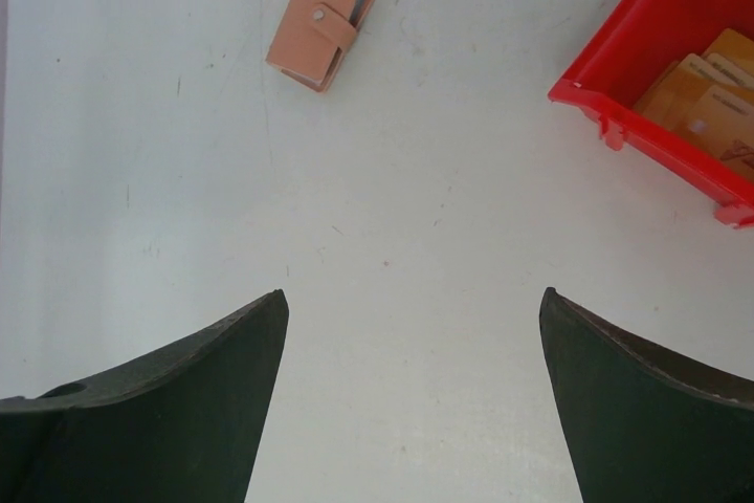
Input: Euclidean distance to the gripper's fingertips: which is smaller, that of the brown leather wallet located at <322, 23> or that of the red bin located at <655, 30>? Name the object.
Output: The red bin.
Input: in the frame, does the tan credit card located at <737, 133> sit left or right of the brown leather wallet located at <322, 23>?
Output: Right.
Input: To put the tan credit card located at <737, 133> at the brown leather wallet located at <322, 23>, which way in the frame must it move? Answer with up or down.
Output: Up.
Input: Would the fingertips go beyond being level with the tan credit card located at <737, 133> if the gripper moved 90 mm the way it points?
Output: No.
